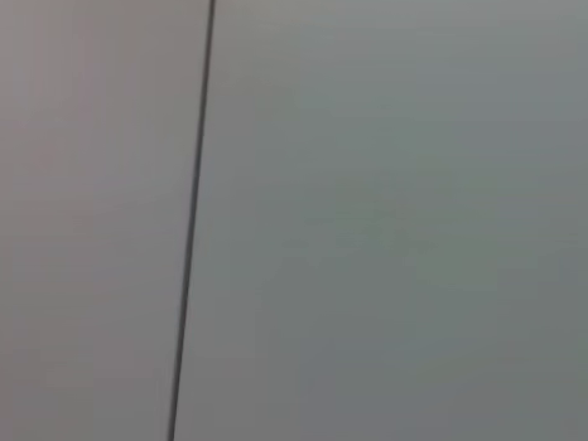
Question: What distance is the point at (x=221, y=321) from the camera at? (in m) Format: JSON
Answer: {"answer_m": 0.39}

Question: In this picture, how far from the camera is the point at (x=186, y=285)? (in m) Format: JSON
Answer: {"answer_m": 0.40}

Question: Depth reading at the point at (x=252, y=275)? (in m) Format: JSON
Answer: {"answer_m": 0.39}

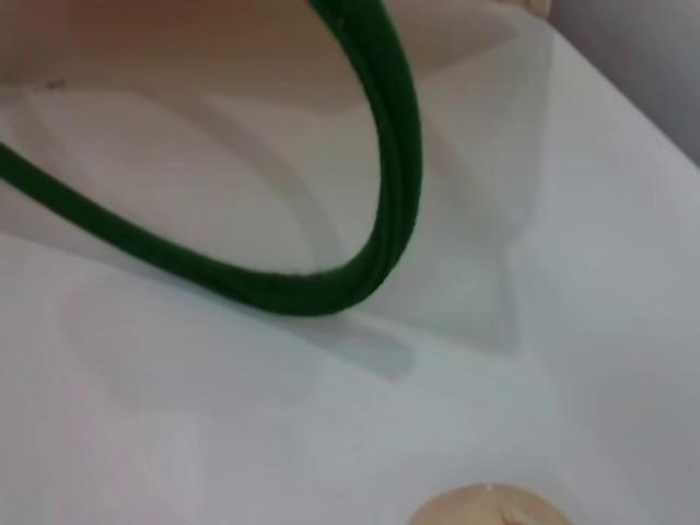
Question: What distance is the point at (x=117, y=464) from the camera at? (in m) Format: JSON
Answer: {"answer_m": 0.21}

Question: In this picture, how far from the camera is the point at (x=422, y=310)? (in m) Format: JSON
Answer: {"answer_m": 0.25}

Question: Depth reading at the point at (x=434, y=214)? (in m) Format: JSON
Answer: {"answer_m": 0.28}

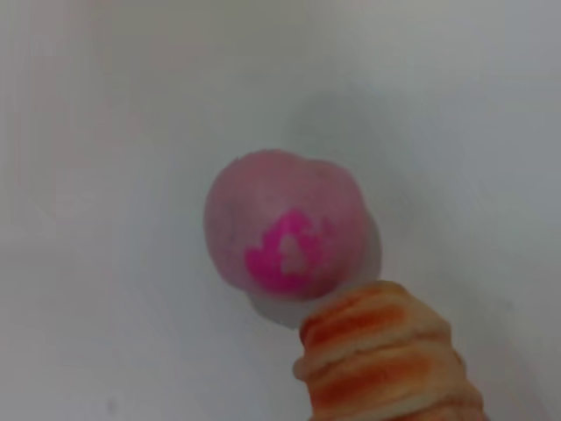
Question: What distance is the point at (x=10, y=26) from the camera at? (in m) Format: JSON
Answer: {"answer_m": 0.36}

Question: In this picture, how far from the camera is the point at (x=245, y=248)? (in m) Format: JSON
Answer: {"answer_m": 0.18}

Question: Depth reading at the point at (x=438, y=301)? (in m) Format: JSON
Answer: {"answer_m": 0.21}

